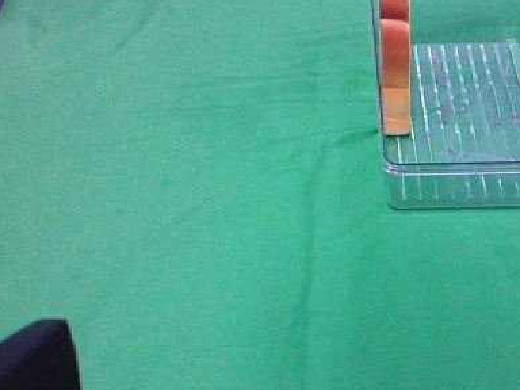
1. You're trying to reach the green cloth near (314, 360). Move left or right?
left
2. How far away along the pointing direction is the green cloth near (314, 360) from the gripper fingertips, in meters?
0.220 meters
